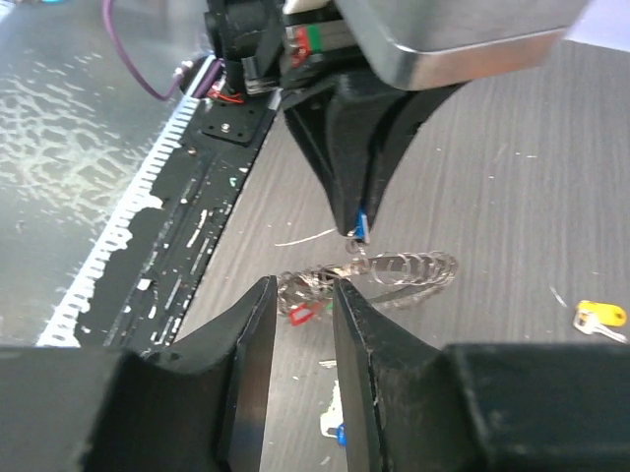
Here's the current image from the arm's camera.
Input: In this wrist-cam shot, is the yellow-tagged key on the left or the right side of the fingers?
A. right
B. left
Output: A. right
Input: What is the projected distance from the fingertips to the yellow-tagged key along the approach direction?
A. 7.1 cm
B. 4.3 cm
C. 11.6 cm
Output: C. 11.6 cm
